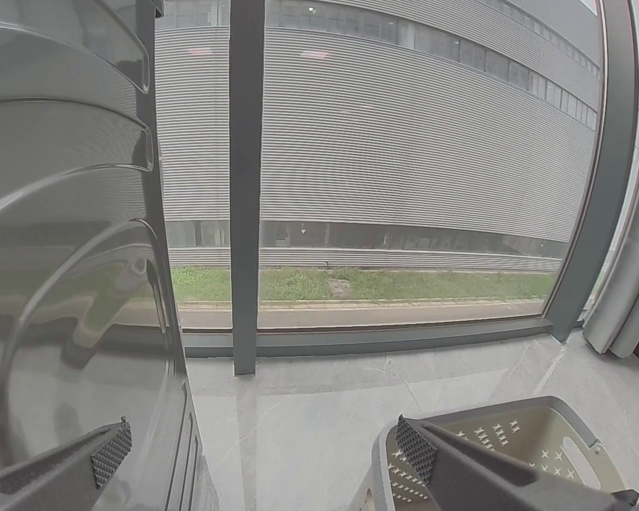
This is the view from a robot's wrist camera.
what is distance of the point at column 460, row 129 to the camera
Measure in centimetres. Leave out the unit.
82.3

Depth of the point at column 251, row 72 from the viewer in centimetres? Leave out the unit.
49.6

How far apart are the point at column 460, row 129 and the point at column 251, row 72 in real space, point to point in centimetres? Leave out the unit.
64.8

